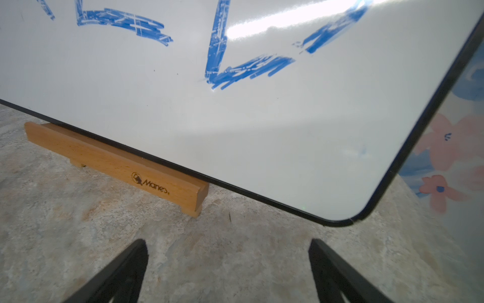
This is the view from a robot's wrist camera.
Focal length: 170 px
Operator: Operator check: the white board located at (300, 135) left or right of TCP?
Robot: The white board located at (300, 135)? right.
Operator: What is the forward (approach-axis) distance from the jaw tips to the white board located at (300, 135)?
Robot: Around 4.8 centimetres forward.
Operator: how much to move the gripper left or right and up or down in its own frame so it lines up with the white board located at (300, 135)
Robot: It's 4.7 centimetres right and 4.5 centimetres up.
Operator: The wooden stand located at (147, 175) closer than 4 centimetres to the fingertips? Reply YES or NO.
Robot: NO
